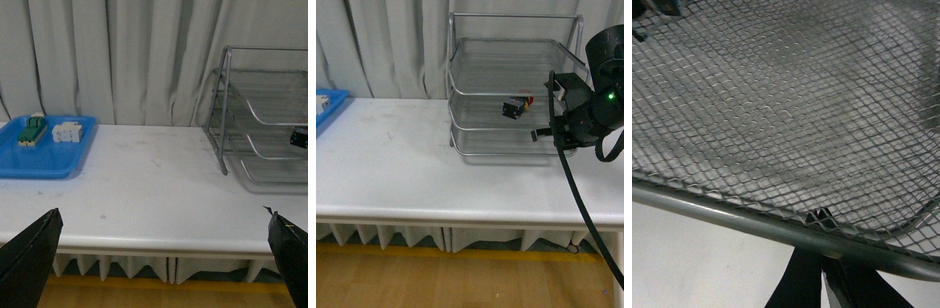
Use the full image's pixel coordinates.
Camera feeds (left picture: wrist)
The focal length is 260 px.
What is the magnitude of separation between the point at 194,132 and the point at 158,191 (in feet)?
1.040

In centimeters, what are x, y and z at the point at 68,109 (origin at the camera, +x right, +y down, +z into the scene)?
(-25.6, -13.3, 75.2)

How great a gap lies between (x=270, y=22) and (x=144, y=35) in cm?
30.3

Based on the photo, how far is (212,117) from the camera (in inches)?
29.01

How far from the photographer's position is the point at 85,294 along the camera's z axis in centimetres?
110.2

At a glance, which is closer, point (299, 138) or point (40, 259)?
point (40, 259)

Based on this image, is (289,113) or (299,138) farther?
(289,113)

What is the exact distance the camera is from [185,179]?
0.578 metres

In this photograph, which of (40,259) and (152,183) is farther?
(152,183)

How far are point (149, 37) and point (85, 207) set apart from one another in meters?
0.449

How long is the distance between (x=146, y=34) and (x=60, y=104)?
31.5cm

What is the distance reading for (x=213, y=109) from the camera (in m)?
0.718

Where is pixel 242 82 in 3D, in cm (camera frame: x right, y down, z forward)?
(22.8, -18.6, 68.1)

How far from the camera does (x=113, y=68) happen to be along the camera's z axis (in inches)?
27.34

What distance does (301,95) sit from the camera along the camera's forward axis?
69.6cm

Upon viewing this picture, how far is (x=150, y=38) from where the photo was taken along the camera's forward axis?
0.638m

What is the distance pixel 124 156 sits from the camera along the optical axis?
65.1 cm
